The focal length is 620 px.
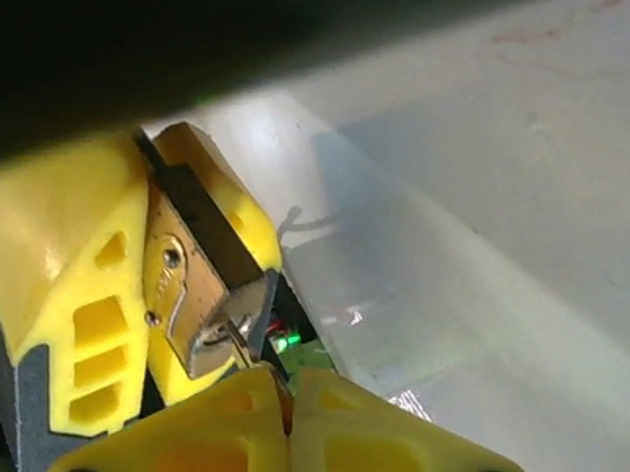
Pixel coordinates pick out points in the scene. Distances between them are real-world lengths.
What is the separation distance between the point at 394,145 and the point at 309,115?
0.234 ft

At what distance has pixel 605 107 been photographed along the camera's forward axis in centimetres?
6.4

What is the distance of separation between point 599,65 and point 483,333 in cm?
6.9

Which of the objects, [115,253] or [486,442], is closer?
[115,253]

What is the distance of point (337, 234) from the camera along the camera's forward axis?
0.22 metres

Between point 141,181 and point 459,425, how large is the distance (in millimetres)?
106

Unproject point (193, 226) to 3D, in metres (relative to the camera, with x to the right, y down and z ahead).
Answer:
(-0.019, -0.002, 0.097)

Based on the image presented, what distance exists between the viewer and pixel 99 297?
104 millimetres

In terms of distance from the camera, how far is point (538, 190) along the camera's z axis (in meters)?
0.08

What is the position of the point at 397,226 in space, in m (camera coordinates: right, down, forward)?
(0.019, -0.003, 0.149)

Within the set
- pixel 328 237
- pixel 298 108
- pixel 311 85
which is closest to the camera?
pixel 311 85

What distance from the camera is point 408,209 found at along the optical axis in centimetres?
13.6

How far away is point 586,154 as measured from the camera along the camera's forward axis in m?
0.07

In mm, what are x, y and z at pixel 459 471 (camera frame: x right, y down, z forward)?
(15, 24, 67)

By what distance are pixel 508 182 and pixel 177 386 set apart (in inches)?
3.21

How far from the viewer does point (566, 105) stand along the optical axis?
0.07 meters

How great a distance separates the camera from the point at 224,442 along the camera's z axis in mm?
73

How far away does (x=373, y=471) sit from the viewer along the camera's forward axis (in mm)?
76

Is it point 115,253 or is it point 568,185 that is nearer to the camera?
point 568,185

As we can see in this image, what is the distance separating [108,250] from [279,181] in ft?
0.69

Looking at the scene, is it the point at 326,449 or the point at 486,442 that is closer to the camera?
the point at 326,449

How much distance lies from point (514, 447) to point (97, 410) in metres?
0.08

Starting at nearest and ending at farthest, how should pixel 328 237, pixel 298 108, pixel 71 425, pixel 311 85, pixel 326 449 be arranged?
pixel 326 449
pixel 71 425
pixel 311 85
pixel 298 108
pixel 328 237
